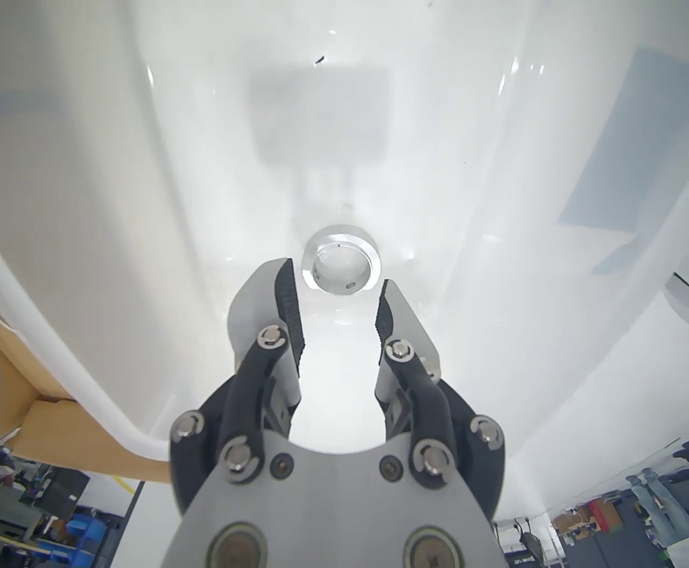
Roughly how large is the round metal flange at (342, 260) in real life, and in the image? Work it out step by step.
Physical size ≈ 4.8 cm
Edges: (302, 260), (380, 260)
Size in the image = 380 − 302 = 78 px
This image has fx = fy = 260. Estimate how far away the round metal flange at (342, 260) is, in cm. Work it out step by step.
Depth = focal length × physical size / size in the image = 260 × 4.8 / 78 = 16.0 cm
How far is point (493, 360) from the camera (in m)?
0.237
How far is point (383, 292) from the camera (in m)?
0.123
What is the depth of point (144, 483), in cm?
61.4
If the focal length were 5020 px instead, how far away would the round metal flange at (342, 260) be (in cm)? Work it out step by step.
Depth = focal length × physical size / size in the image = 5020 × 4.8 / 78 = 308.9 cm
